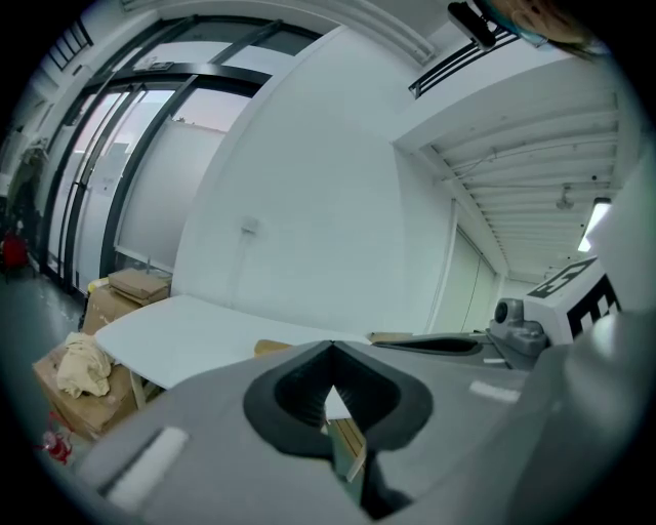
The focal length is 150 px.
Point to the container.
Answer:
(270, 349)

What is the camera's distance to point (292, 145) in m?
0.836

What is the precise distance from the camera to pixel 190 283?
70.0 cm

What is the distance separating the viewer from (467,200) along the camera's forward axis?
1494 millimetres

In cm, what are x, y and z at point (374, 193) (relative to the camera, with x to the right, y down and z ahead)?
(33.6, -54.6, 109.1)

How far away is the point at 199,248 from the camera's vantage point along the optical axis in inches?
28.02

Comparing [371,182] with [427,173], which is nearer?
[371,182]

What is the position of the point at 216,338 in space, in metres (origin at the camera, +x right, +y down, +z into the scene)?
(-0.431, 0.281, 0.477)

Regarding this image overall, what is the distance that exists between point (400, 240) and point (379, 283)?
0.409m

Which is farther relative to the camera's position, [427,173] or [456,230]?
[456,230]

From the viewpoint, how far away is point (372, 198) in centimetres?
108.8

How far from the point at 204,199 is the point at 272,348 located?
0.847 metres

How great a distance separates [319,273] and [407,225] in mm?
887

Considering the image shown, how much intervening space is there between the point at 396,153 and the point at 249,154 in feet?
3.900

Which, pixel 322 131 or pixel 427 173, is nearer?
pixel 322 131

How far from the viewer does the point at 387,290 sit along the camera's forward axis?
4.024ft

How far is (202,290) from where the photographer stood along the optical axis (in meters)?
0.732

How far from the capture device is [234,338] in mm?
527
